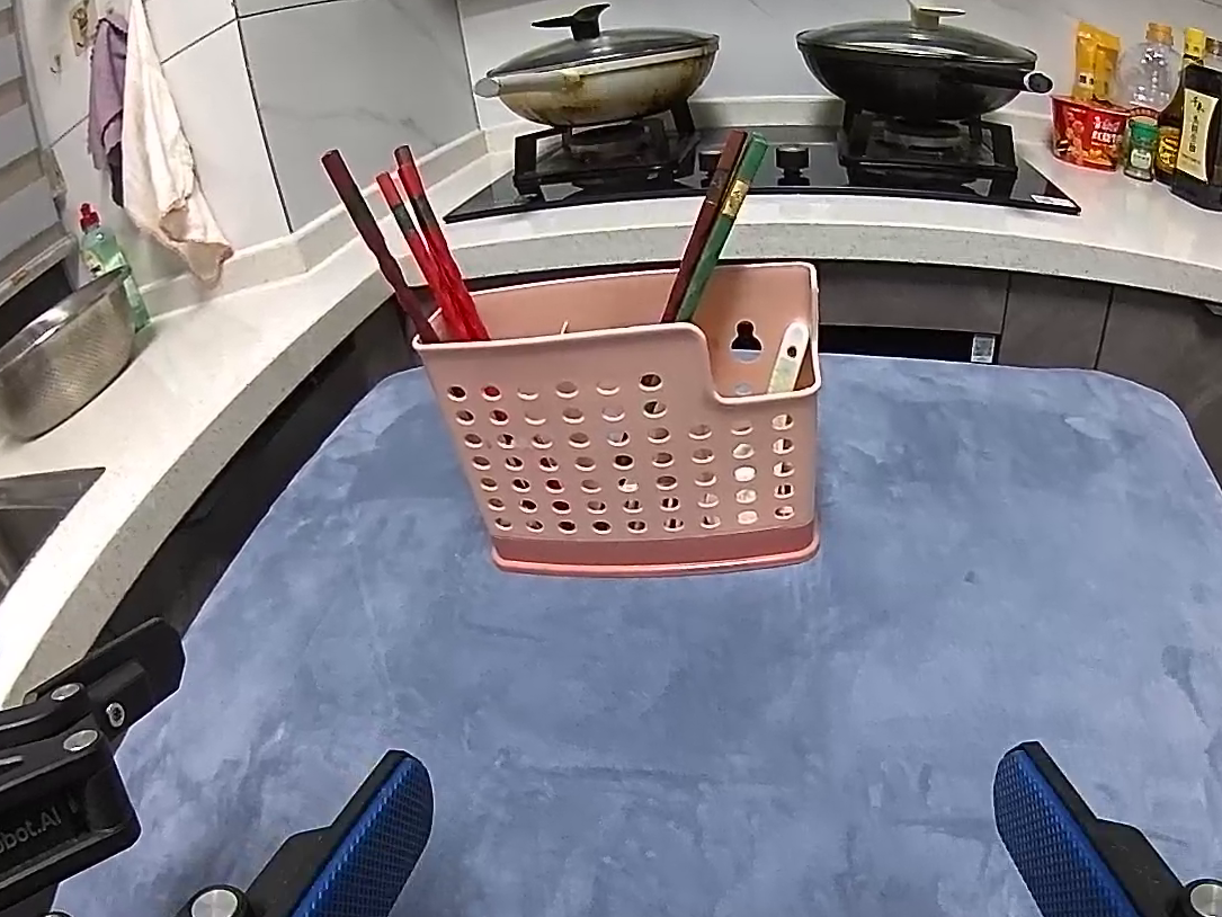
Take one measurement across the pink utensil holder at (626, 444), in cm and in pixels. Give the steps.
True span ≈ 15.9 cm
Edges: (613, 275), (636, 576)
Span in the image = √((636 − 613)² + (576 − 275)²) = 302 px
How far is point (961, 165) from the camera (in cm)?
73.1
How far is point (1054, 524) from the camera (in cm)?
37.9
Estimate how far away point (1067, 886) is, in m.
0.085
